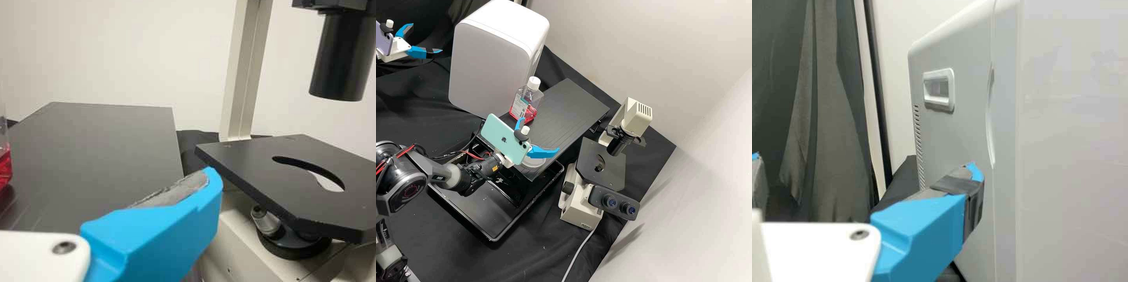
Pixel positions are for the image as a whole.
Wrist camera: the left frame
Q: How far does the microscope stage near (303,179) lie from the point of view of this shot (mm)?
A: ~305 mm
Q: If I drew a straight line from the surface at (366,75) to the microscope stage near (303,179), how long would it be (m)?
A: ~0.109 m
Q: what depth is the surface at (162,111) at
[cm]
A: ~63.8 cm
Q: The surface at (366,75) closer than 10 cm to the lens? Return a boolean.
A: false
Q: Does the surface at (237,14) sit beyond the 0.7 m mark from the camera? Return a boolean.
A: false
